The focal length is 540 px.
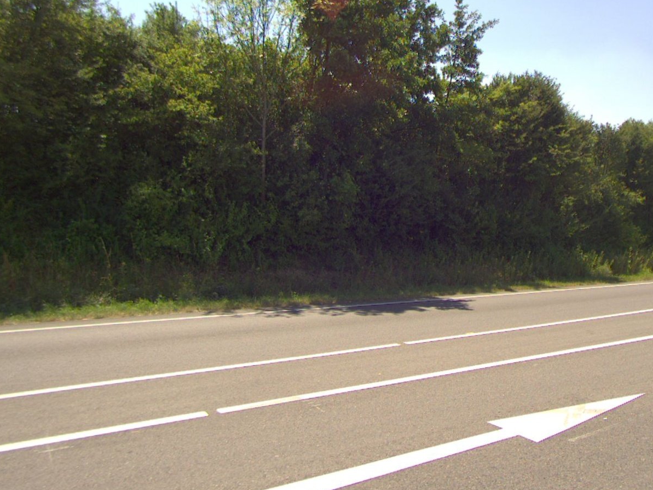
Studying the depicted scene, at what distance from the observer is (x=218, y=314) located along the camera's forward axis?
371 inches

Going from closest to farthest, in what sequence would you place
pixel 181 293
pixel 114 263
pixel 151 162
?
pixel 181 293
pixel 114 263
pixel 151 162

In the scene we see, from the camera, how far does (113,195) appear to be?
1531 cm

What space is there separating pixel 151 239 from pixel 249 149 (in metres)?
3.32

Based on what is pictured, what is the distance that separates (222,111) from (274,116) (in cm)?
195

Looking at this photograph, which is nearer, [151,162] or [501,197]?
[151,162]

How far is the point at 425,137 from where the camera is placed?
67.0 ft

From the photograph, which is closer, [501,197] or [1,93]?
[1,93]

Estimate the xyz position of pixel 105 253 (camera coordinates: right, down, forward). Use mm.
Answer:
(-5081, 192, 12957)

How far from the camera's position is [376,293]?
1258 cm

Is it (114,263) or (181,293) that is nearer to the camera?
(181,293)

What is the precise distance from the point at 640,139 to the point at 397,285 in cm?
2190

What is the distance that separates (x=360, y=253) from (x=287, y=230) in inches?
109

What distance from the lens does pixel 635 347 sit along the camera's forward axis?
692cm

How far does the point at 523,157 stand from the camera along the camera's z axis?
19.7 m

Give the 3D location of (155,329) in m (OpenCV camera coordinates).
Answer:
(-2.47, 1.18, 8.07)

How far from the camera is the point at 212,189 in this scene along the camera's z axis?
14481 mm

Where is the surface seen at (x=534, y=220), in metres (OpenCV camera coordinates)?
(8.70, -0.98, 21.92)

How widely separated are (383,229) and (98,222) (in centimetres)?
823

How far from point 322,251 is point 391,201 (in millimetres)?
2911

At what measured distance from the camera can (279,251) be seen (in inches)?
596

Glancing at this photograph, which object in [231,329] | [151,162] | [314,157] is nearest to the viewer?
[231,329]

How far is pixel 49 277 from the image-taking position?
11.4 meters
